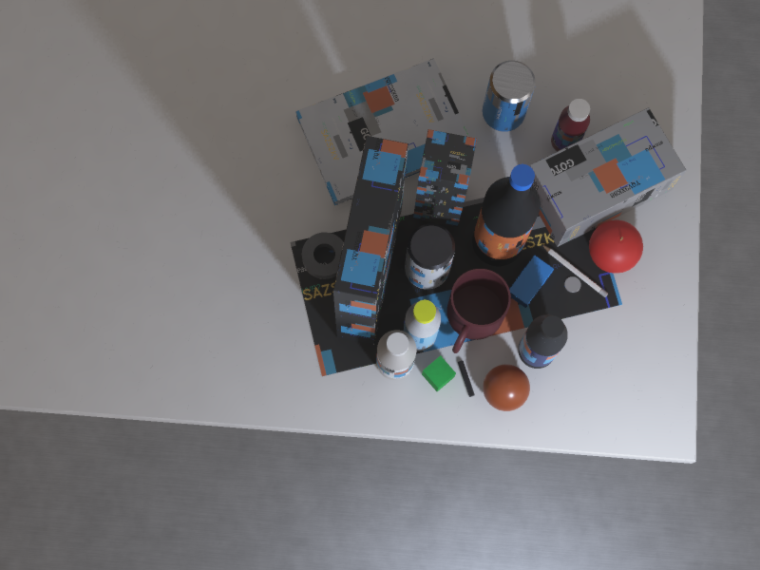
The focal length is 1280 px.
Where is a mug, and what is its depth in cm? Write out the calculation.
Position in the image: (477, 305)
Opposite edges: (473, 270), (484, 338)
Apparent size = √((484 − 473)² + (338 − 270)²) = 69 px
Physical size ≈ 9.9 cm
Distance from the camera = focal length × physical size / apparent size = 1280 × 9.9 / 69 = 183.7 cm
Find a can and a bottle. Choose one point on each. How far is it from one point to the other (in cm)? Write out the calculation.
Can: pixel (429, 256), depth ≈ 176.5 cm
Bottle: pixel (395, 354), depth ≈ 172.5 cm
Offset in the image plane ≈ 14.2 cm
Depth offset = 176.5 − 172.5 = 4.0 cm
Distance = √(offset in the image plane² + depth offset²) = √(14.2² + 4.0²) = 14.8 cm
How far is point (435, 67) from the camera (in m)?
1.95
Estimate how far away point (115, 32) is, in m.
1.97
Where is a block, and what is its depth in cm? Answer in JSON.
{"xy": [438, 373], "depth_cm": 181.6}
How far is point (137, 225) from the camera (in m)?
1.90
